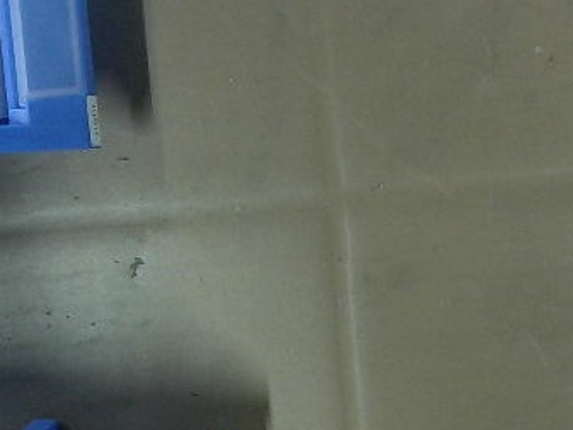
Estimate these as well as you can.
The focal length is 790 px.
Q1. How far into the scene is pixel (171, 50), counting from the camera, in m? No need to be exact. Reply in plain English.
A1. Pixel (171, 50) lies at roughly 0.44 m from the camera.

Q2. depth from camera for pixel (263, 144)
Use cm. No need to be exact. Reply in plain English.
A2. The distance between the lens and pixel (263, 144) is 45 cm.

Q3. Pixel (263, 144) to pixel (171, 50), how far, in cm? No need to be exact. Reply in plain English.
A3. The distance of pixel (263, 144) from pixel (171, 50) is about 7 cm.

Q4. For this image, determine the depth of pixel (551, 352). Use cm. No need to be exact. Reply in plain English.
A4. In camera coordinates, pixel (551, 352) has a depth of 45 cm.

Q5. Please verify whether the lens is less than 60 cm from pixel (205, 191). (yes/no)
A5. yes

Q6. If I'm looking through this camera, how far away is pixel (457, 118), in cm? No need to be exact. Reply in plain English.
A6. The z-distance from the camera to pixel (457, 118) is 44 cm.

